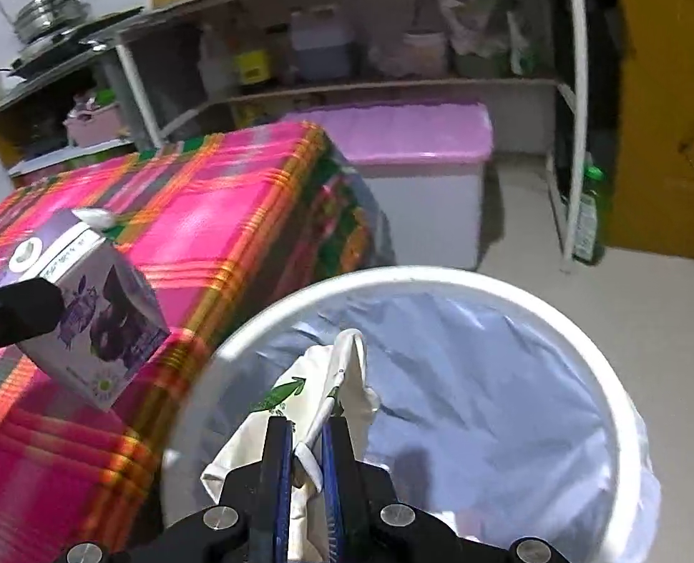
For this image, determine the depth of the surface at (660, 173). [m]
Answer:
0.832 metres
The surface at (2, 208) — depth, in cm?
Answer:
57.5 centimetres
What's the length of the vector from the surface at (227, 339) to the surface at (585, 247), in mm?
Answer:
946 millimetres
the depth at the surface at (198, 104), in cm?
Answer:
120.6 centimetres
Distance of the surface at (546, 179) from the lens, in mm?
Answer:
1247 millimetres
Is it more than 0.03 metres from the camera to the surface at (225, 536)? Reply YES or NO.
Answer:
YES
